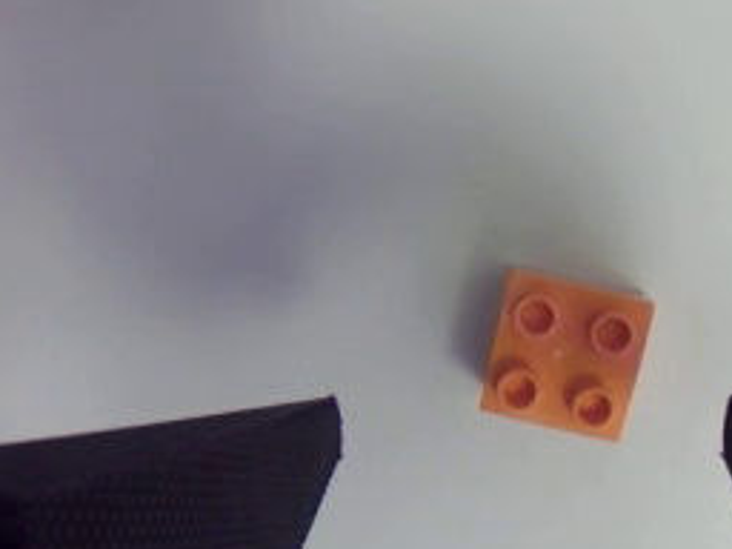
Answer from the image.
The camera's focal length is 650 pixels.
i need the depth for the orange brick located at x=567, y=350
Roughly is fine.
About 13 cm.
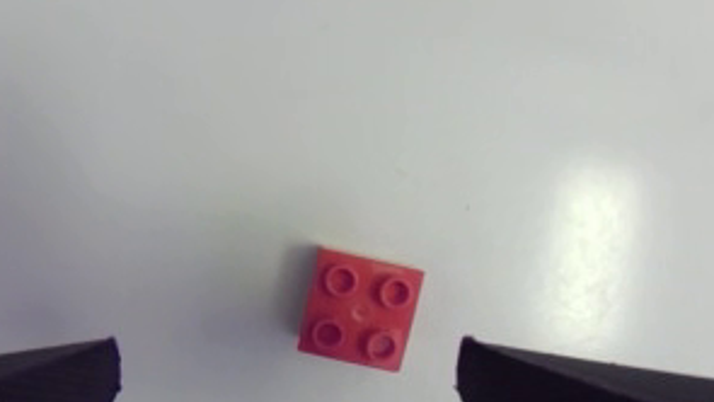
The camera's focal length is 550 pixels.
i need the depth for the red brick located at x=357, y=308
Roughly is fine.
About 16 cm.
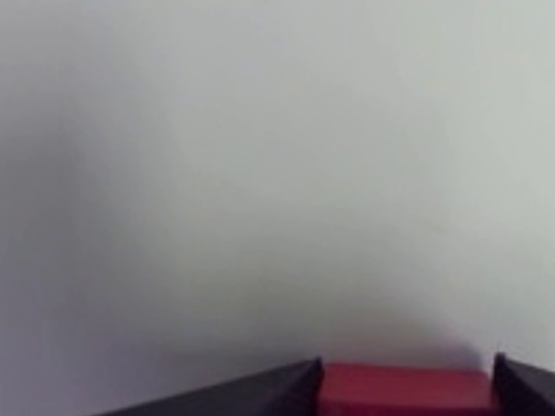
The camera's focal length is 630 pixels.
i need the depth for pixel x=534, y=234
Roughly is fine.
About 11 cm.
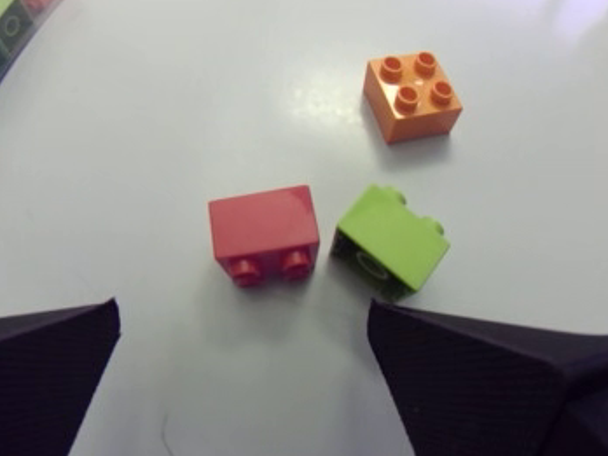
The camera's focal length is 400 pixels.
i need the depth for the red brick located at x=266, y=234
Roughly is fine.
About 12 cm.
